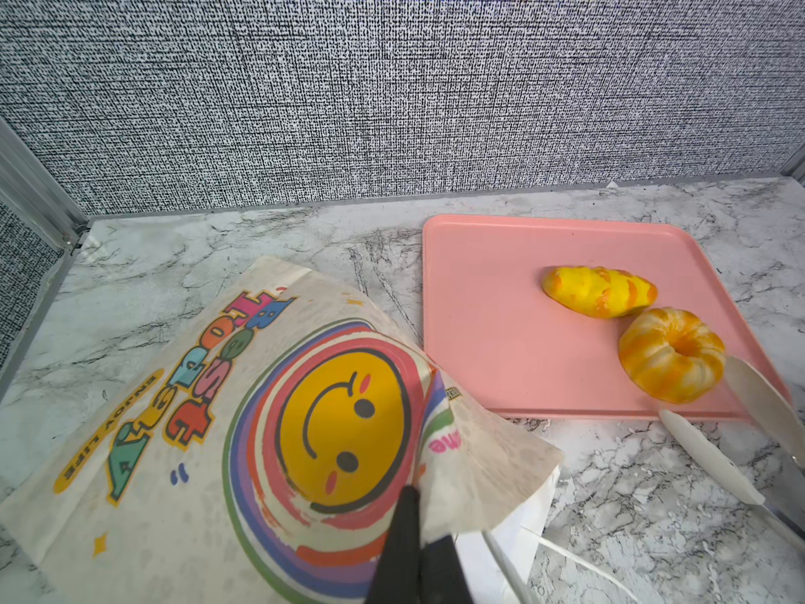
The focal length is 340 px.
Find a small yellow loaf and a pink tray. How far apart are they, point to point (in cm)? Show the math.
Small yellow loaf: pixel (599, 292), depth ≈ 37.6 cm
Pink tray: pixel (531, 356), depth ≈ 36.8 cm
Offset in the image plane ≈ 10.1 cm
Depth offset = 37.6 - 36.8 = 0.8 cm
Straight-line distance = √(offset in the image plane² + depth offset²) = √(10.1² + 0.8²) = 10.1 cm
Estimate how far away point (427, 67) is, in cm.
41.7
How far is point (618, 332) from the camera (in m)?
0.393
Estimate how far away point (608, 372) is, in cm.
36.6
